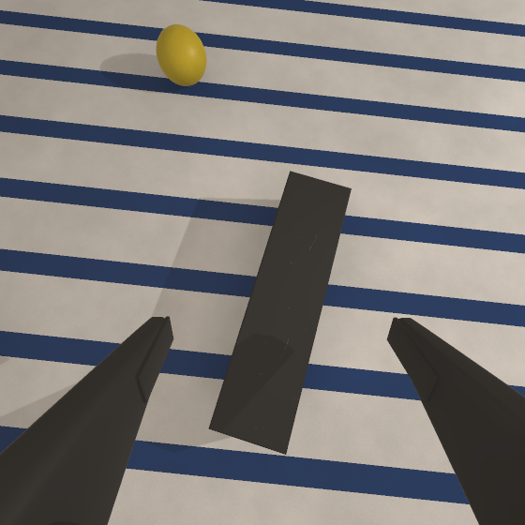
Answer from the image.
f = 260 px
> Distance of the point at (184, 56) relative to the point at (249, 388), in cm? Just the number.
24.0
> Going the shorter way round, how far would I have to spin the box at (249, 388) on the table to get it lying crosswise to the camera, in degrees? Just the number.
73
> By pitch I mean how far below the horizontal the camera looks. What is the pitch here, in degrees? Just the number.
76
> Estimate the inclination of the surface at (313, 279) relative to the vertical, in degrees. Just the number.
90
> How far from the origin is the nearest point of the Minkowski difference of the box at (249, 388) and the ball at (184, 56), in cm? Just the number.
12.5
